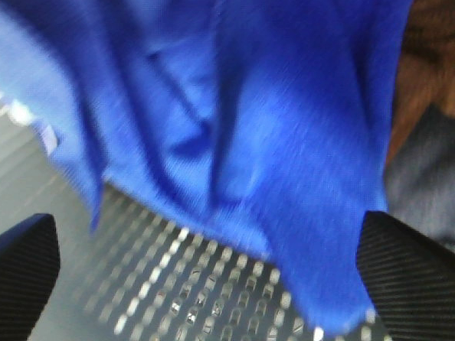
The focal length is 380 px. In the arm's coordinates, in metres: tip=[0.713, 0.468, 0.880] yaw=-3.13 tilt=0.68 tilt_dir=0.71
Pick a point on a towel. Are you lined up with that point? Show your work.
Towel: pixel (271, 127)
Where the gripper would land if it went straight down: (284, 131)
Offset right in the picture ~ -0.006 m
Offset up in the picture ~ -0.001 m
Picture right, in the arm's axes = (cos(yaw), sin(yaw)) = (cos(-3.13), sin(-3.13)) = (-1.000, -0.012)
Picture up, in the arm's axes = (-sin(yaw), cos(yaw)) = (0.012, -1.000)
Move = offset right * picture right + offset up * picture up = -0.006 * (-1.000, -0.012) + (-0.001) * (0.012, -1.000) = (0.006, 0.001) m
Target = tip + move = (0.713, 0.468) + (0.006, 0.001) = (0.719, 0.469) m
Distance to move = sqrt(0.006**2 + 0.001**2) = 0.006 m
Lined up (within 0.02 m)? 0.006 < 0.02, so yes
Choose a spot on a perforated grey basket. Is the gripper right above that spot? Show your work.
Perforated grey basket: pixel (195, 294)
Where the gripper would land if it went straight down: (284, 131)
Offset right in the picture ~ -0.019 m
Offset up in the picture ~ -0.110 m
Picture right, in the arm's axes = (cos(yaw), sin(yaw)) = (cos(-3.13), sin(-3.13)) = (-1.000, -0.012)
Picture up, in the arm's axes = (-sin(yaw), cos(yaw)) = (0.012, -1.000)
Move = offset right * picture right + offset up * picture up = -0.019 * (-1.000, -0.012) + (-0.110) * (0.012, -1.000) = (0.018, 0.110) m
Target = tip + move = (0.713, 0.468) + (0.018, 0.110) = (0.731, 0.578) m
Distance to move = sqrt(0.018**2 + 0.110**2) = 0.111 m
Lined up (within 0.02 m)? 0.111 >= 0.02, so no
